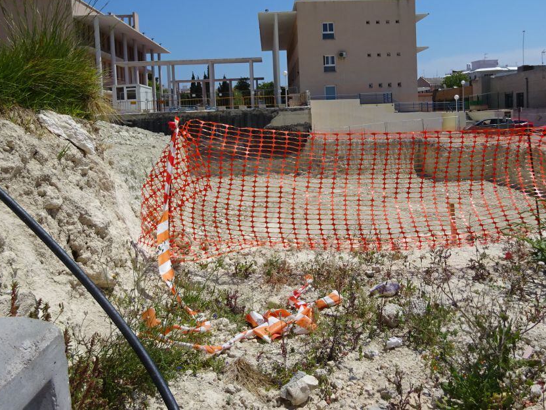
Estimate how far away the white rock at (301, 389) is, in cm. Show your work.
Opposite edges: (312, 375), (290, 404)
True span ~ 25.4 cm
Apparent span = sqrt((312 - 290)**2 + (404 - 375)**2) = 36 px
Focal length ~ 470 px
Distance from the camera = focal length * true span / apparent span = 470 * 25.4 / 36 = 331.6 cm
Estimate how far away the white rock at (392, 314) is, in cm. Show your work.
Opposite edges: (392, 303), (392, 328)
True span ~ 22.8 cm
Apparent span = 328 - 303 = 25 px
Distance from the camera = focal length * true span / apparent span = 470 * 22.8 / 25 = 428.6 cm
